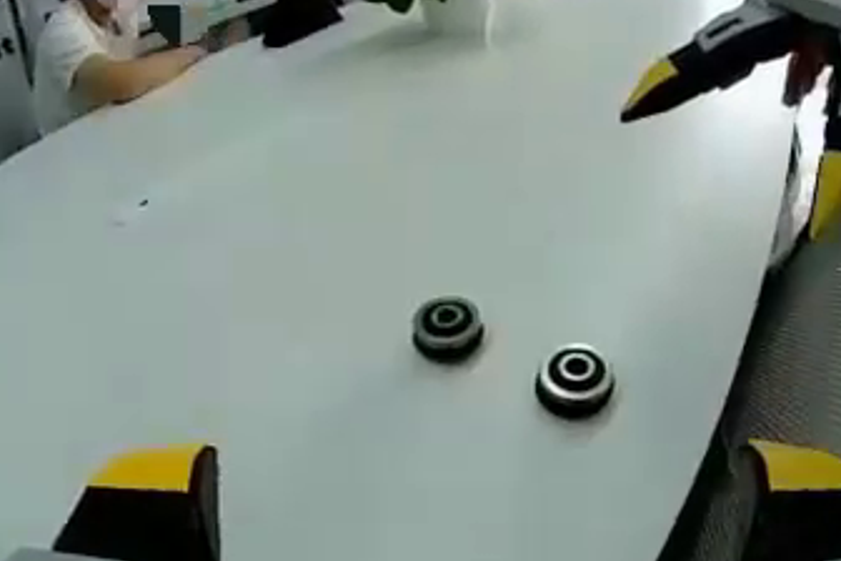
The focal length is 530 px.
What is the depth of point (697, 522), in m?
0.220
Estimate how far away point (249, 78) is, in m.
0.869
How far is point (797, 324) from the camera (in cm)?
30.9
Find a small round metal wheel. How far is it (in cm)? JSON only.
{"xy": [576, 376], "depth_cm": 27.5}
